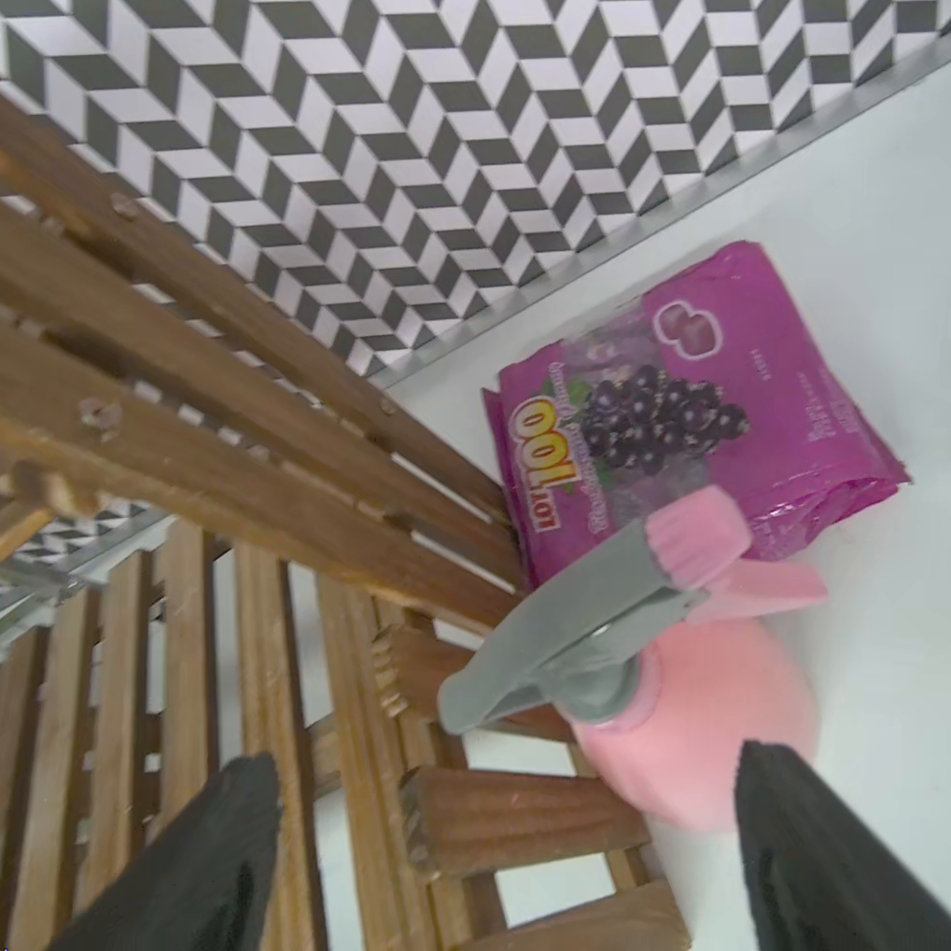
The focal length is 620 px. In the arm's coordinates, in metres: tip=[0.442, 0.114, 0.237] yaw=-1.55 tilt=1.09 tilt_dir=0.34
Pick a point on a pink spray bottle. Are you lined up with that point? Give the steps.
Pink spray bottle: pixel (714, 733)
Where the gripper would land if lowered straight down: (696, 801)
Gap right in the image: about 0.010 m
Gap up in the image: about 0.018 m
Image right, in the arm's axes = (cos(yaw), sin(yaw)) = (cos(-1.55), sin(-1.55)) = (0.021, -1.000)
Image up, in the arm's axes = (-sin(yaw), cos(yaw)) = (1.000, 0.021)
Move = gap right * image right + gap up * image up = 0.010 * (0.021, -1.000) + 0.018 * (1.000, 0.021) = (0.018, -0.010) m
Target = tip + move = (0.442, 0.114) + (0.018, -0.010) = (0.460, 0.104) m
Distance to move = sqrt(0.018^2 + (-0.010)^2) = 0.021 m
Lined up (within 0.02 m)? 0.021 >= 0.02, so no
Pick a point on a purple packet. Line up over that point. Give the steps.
Purple packet: pixel (684, 412)
Where the gripper would land if lowered straight down: (696, 801)
Gap right in the image: about 0.012 m
Gap up in the image: about 0.149 m
Image right, in the arm's axes = (cos(yaw), sin(yaw)) = (cos(-1.55), sin(-1.55)) = (0.021, -1.000)
Image up, in the arm's axes = (-sin(yaw), cos(yaw)) = (1.000, 0.021)
Move = gap right * image right + gap up * image up = 0.012 * (0.021, -1.000) + 0.149 * (1.000, 0.021) = (0.149, -0.009) m
Target = tip + move = (0.442, 0.114) + (0.149, -0.009) = (0.591, 0.105) m
Distance to move = sqrt(0.149^2 + (-0.009)^2) = 0.149 m
Lined up before moving (within 0.02 m)? 0.149 >= 0.02, so no
